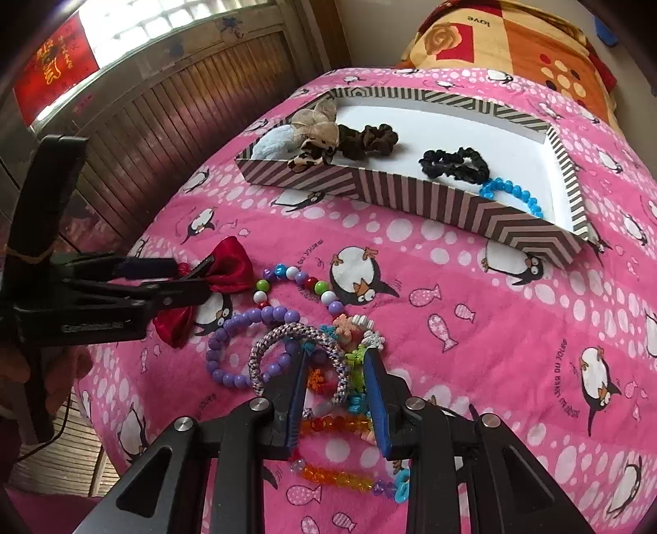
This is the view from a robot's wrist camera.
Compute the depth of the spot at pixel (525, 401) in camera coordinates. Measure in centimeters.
The camera is 10.1 centimeters from the spot at pixel (525, 401).

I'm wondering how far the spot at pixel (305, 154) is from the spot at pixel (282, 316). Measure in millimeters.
It comes to 124 millimeters.

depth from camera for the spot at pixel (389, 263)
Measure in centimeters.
I'd say 16.6 centimeters.

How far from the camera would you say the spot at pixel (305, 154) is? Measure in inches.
6.9 inches.

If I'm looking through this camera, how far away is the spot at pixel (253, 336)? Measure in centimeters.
I'd estimate 16.2 centimeters.

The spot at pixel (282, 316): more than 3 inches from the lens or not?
Yes

